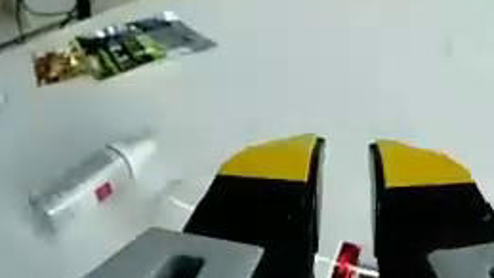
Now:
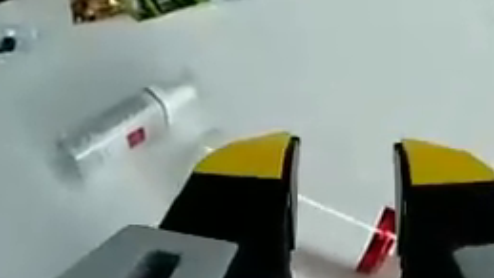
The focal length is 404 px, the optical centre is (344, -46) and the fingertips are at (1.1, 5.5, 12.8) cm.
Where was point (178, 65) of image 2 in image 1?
[139, 121]
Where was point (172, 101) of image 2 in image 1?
[135, 156]
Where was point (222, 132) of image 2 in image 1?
[184, 182]
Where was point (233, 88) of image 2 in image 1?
[194, 138]
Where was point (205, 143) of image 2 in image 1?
[168, 193]
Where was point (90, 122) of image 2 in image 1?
[60, 179]
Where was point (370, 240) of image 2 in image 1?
[331, 274]
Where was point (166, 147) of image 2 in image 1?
[132, 200]
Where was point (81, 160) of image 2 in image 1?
[53, 216]
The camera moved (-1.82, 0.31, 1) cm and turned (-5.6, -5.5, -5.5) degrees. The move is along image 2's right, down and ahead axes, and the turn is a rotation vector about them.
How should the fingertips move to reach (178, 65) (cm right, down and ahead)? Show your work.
In image 1: (139, 121)
Lens distortion: too large to triangulate
Estimated depth ≈ 32.8 cm
Right of the camera ≈ -14.7 cm
Down from the camera ≈ 9.9 cm
Offset = (right, down, depth) - fingertips = (-14.7, 9.9, 32.8) - (1.1, 5.5, 12.8) = (-15.8, 4.4, 20.0) cm
Between the fingers? no
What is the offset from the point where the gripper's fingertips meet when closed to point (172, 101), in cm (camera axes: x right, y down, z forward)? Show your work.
In image 1: (135, 156)
Lens distortion: too large to triangulate
Estimated depth ≈ 25.9 cm
Right of the camera ≈ -12.4 cm
Down from the camera ≈ 10.6 cm
Offset = (right, down, depth) - fingertips = (-12.4, 10.6, 25.9) - (1.1, 5.5, 12.8) = (-13.5, 5.1, 13.1) cm
Between the fingers? no
